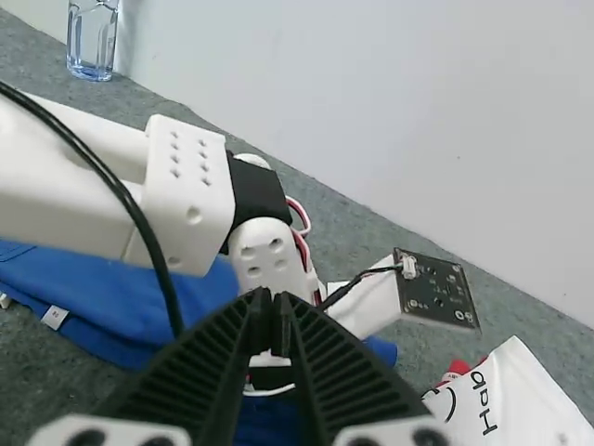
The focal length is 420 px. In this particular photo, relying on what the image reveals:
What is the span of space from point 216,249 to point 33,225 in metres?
0.06

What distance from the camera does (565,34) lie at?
46.4 centimetres

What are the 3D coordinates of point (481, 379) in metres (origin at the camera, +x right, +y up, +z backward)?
(0.150, -0.134, -0.359)

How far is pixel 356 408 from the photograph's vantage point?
0.270 feet

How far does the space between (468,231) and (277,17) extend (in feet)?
1.31

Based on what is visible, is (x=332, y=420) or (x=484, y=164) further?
(x=484, y=164)

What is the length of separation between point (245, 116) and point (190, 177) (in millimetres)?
517

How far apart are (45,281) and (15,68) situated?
1.298ft

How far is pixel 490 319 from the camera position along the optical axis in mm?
534

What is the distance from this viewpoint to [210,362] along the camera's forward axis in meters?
0.10

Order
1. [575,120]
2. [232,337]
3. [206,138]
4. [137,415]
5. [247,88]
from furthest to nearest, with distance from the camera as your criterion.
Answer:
[247,88]
[575,120]
[206,138]
[232,337]
[137,415]

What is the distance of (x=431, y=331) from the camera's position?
0.47m

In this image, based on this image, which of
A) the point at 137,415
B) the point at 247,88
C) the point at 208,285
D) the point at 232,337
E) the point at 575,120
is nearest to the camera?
the point at 137,415

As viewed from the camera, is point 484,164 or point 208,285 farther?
point 484,164

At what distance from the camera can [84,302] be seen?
0.33 metres

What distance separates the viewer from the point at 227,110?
645 mm

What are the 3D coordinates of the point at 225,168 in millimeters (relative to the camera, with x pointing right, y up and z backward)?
(-31, 21, -160)

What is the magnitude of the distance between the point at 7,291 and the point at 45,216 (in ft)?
0.79

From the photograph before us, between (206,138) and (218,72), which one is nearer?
(206,138)

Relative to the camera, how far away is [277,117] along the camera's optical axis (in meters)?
0.62

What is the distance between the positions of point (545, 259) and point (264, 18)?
1.678 ft

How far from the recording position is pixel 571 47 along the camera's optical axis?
1.534 feet

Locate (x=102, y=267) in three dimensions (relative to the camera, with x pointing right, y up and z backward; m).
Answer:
(-0.180, -0.039, -0.370)
